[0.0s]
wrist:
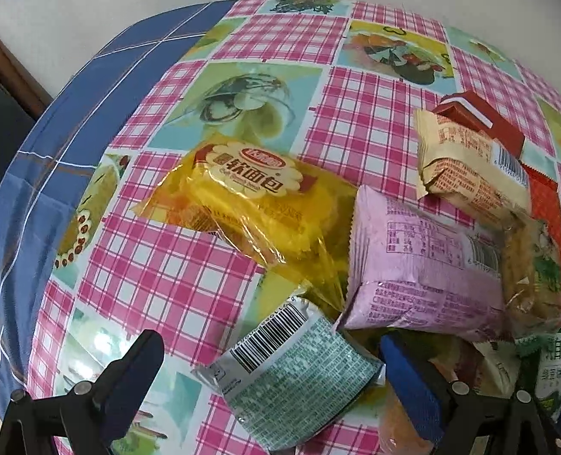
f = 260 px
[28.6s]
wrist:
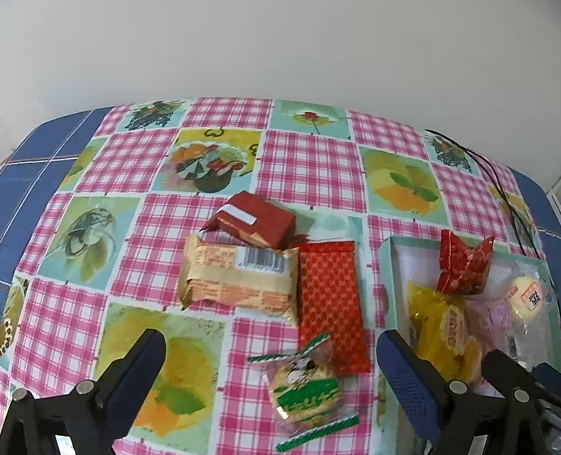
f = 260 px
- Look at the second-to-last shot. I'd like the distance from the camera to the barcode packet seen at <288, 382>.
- approx. 9.0 centimetres
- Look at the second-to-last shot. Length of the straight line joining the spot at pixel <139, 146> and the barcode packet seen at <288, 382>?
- approx. 20.1 centimetres
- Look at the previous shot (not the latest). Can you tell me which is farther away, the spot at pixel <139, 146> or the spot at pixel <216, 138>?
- the spot at pixel <139, 146>
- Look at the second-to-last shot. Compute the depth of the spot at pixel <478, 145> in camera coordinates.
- approx. 11.1 centimetres
